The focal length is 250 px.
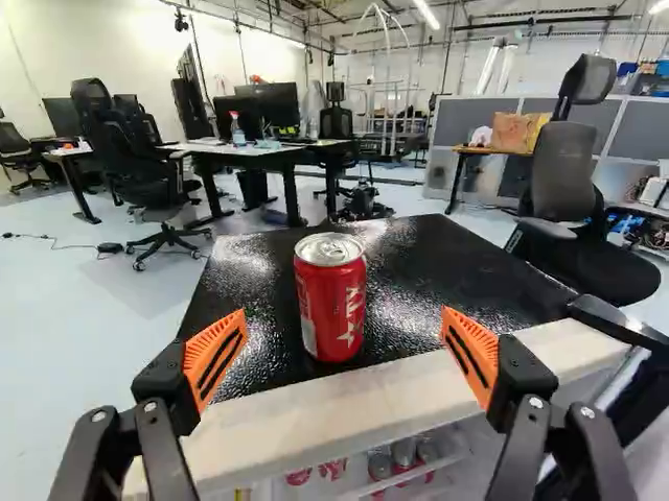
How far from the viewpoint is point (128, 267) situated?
1918mm

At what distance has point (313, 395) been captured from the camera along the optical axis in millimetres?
193

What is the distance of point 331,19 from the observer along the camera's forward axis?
19.278ft

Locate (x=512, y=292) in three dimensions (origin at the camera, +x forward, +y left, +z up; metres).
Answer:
(0.310, -0.209, -0.040)

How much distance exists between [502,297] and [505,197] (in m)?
3.38

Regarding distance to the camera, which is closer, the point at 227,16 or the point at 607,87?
the point at 607,87

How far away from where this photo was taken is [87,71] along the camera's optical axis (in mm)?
4089

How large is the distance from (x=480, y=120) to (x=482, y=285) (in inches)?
122.64

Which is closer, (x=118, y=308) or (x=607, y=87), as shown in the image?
(x=607, y=87)

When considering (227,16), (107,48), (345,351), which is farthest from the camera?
(227,16)

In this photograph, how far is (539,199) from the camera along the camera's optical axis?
1127mm

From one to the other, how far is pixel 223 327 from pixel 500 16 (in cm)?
847.1

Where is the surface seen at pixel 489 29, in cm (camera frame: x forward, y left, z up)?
(542.3, -323.0, 517.0)

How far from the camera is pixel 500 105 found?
255.6 centimetres

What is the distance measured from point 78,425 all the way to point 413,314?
10.16 inches

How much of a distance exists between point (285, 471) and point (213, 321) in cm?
16.3

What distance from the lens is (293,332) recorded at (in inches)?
9.99

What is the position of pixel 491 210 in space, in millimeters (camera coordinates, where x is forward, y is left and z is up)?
(3092, -1822, 627)

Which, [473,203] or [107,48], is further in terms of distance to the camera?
[107,48]

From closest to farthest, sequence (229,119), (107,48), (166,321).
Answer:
(166,321) → (229,119) → (107,48)

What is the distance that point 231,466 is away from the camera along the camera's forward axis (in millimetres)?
152

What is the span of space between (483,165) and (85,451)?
142.55 inches

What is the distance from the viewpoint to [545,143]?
3.574 feet
